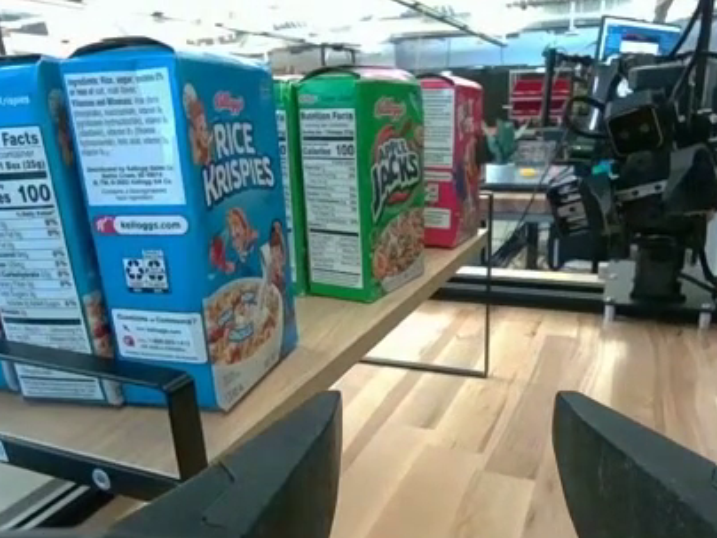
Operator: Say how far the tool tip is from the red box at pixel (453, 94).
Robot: ~350 millimetres
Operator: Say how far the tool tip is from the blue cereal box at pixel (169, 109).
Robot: ~130 millimetres
